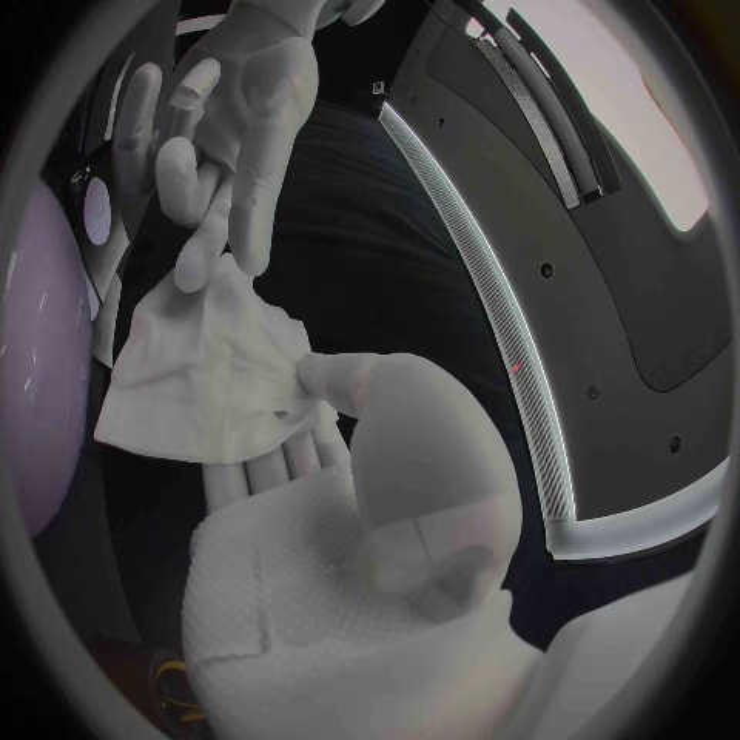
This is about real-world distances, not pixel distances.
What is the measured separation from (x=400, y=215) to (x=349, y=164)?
1.497 ft

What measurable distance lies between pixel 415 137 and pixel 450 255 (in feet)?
4.016

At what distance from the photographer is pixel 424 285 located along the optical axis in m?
1.025

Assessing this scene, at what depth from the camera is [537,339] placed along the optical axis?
105.2 cm

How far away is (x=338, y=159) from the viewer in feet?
3.616

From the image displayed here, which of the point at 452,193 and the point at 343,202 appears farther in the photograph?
the point at 452,193

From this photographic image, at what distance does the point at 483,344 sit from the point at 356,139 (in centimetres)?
165.2

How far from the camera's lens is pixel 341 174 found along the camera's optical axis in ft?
3.433

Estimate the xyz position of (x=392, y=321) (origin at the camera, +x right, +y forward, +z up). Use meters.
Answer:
(0.109, 0.843, 0.160)

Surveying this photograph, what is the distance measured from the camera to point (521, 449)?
108.3 cm

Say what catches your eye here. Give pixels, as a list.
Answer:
- mask (208, 369)

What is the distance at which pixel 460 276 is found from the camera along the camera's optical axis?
1.260m

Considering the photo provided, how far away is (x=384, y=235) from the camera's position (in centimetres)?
101.2

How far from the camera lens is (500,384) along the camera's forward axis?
1.129m

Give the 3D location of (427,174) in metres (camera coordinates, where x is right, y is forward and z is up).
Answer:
(0.547, 1.500, 1.381)

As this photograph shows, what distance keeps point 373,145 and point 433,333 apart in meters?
1.551

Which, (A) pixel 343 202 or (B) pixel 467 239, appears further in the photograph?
(B) pixel 467 239

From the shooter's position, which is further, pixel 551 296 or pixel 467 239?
pixel 467 239
